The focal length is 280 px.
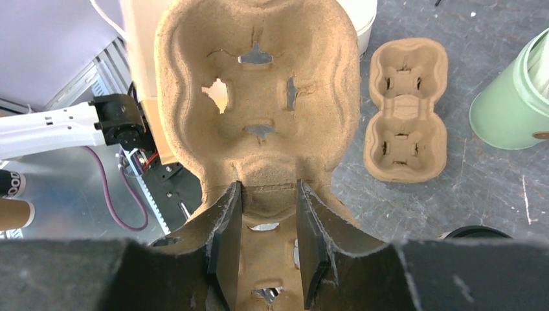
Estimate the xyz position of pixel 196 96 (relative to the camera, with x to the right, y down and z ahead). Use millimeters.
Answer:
(-40, -31, 146)

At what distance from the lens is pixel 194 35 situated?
14.5 centimetres

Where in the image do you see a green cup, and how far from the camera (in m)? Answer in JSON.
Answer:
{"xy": [511, 96], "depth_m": 0.323}

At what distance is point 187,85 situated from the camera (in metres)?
0.14

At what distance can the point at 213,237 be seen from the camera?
78mm

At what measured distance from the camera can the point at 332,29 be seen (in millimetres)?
147

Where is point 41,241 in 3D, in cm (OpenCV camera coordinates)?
(-2.8, 1.0, 3.4)

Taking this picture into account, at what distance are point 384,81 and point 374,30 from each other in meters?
0.14

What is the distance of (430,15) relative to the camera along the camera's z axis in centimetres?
49.0

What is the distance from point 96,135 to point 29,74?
38.2cm

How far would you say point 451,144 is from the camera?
44.1 cm

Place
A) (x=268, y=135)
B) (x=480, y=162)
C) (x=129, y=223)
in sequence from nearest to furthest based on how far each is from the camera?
1. (x=268, y=135)
2. (x=480, y=162)
3. (x=129, y=223)

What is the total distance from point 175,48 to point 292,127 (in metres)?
0.08

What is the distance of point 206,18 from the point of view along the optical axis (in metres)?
0.14

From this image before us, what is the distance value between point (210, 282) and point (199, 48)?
0.406ft

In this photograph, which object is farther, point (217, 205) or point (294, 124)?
point (294, 124)

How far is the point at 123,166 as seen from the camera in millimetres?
619

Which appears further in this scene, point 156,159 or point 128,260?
point 156,159
